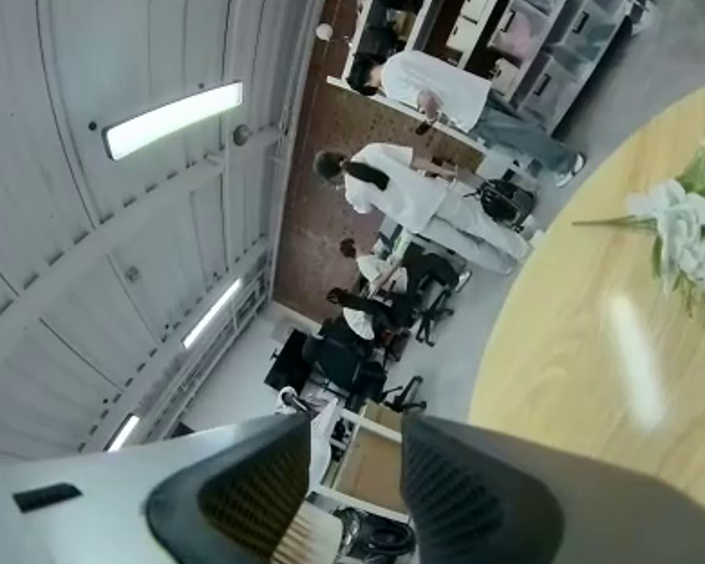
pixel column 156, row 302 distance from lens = 8.9 ft
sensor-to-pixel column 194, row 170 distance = 7.5 ft
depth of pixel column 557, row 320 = 1.0 ft
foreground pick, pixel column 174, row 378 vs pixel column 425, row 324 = pixel column 425, row 324
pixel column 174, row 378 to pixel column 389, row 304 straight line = 11.4 ft
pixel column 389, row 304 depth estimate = 9.5 ft
